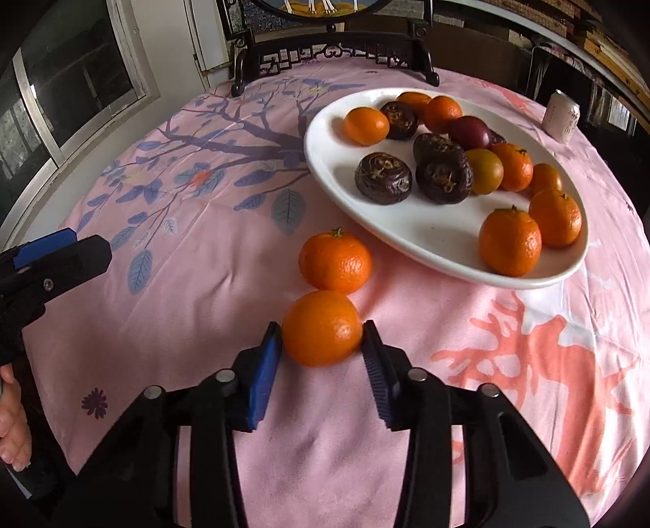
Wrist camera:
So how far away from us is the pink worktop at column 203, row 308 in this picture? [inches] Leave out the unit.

5.4

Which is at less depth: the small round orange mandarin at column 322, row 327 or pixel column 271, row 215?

small round orange mandarin at column 322, row 327

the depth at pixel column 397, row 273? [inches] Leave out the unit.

5.5

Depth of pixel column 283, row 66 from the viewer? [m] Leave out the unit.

0.380

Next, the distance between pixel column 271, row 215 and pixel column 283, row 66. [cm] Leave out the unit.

42.1

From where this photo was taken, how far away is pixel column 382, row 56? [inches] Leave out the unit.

13.9

